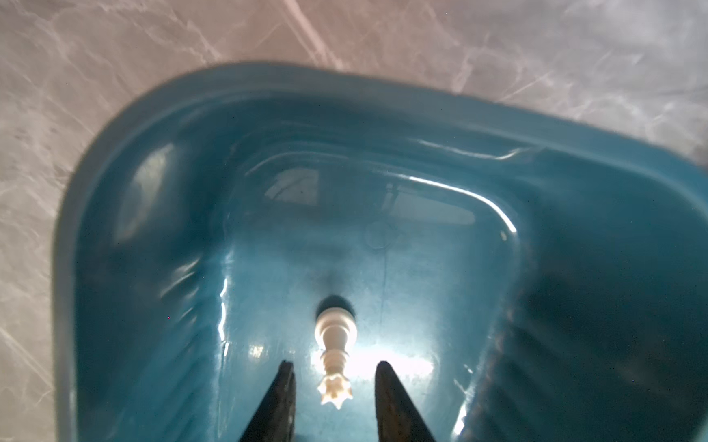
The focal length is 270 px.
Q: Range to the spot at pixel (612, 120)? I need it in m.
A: 0.123 metres
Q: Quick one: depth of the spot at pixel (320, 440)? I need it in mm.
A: 147 millimetres
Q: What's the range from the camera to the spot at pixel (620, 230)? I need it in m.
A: 0.082 metres
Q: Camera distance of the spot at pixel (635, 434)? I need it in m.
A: 0.086 metres
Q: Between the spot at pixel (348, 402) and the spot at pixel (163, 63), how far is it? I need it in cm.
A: 17.2 centimetres
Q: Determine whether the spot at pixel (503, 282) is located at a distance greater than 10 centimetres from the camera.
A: yes
